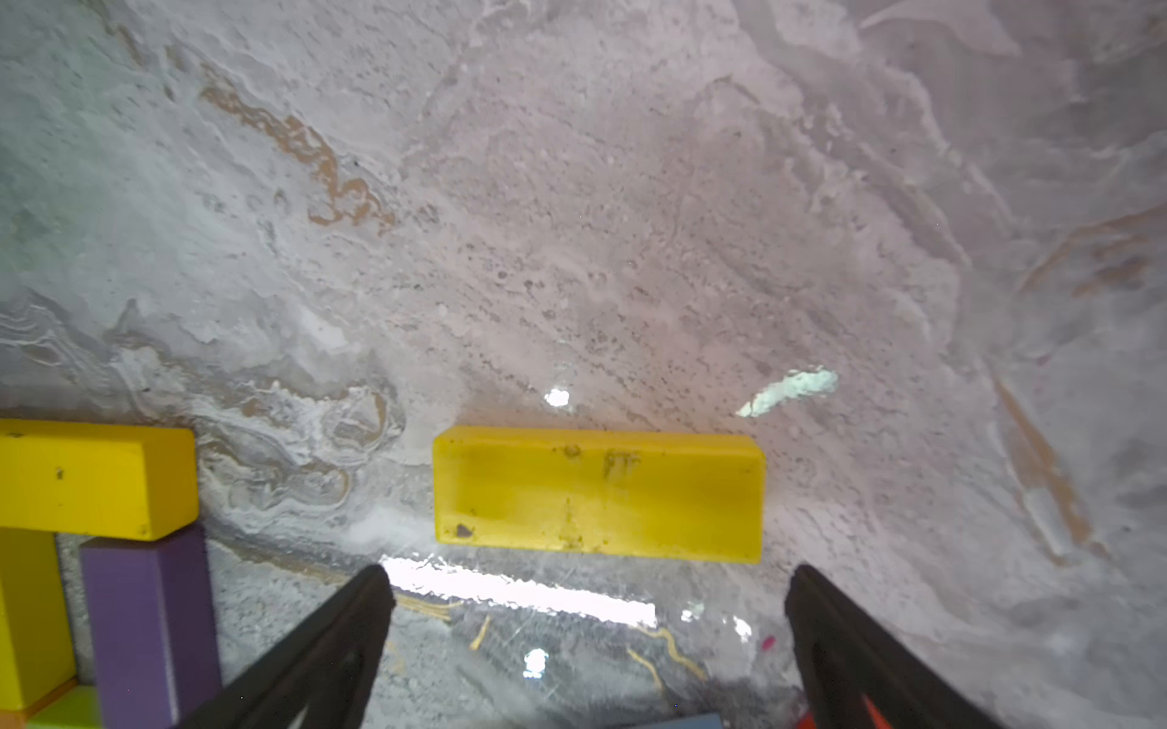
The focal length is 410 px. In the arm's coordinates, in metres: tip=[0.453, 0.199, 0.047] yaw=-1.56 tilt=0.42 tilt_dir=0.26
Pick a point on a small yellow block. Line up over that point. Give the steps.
Small yellow block: pixel (599, 494)
Where the gripper would land: (593, 550)
Offset right in the picture ≈ 0.001 m
Offset up in the picture ≈ 0.015 m
Picture right, in the arm's axes = (cos(yaw), sin(yaw)) = (cos(-1.56), sin(-1.56)) = (0.011, -1.000)
Picture up, in the arm's axes = (-sin(yaw), cos(yaw)) = (1.000, 0.011)
Move = offset right · picture right + offset up · picture up = 0.001 · (0.011, -1.000) + 0.015 · (1.000, 0.011) = (0.015, -0.001) m
Target = tip + move = (0.453, 0.199) + (0.015, -0.001) = (0.468, 0.198) m
Distance to move = √(0.015² + (-0.001)²) = 0.015 m
Lined up already (within 0.02 m)? 0.015 < 0.02, so yes
